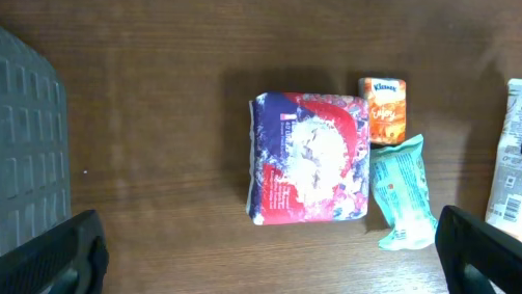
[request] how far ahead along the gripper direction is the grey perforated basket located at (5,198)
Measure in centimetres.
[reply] 11.0
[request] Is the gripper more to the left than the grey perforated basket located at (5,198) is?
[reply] no
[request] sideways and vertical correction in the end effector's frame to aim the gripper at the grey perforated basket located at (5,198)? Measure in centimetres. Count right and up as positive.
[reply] [-18.7, -8.8]
